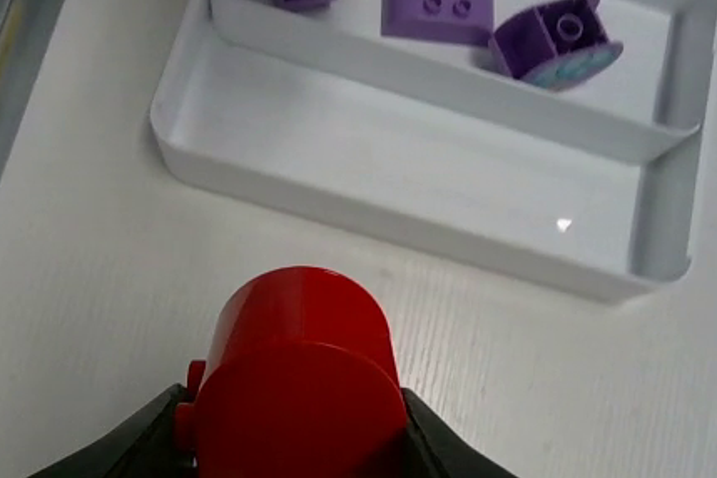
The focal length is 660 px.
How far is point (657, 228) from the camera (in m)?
0.351
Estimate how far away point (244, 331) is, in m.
0.117
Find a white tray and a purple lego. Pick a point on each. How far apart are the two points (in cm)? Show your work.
White tray: pixel (298, 132), depth ≈ 34.9 cm
Purple lego: pixel (432, 4), depth ≈ 34.8 cm
Gap in the image plane ≈ 9.9 cm
Depth gap = 34.9 - 34.8 = 0.1 cm
Straight-line distance = sqrt(gap in the image plane^2 + depth gap^2) = sqrt(9.9^2 + 0.1^2) = 9.9 cm
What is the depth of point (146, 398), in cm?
31.9
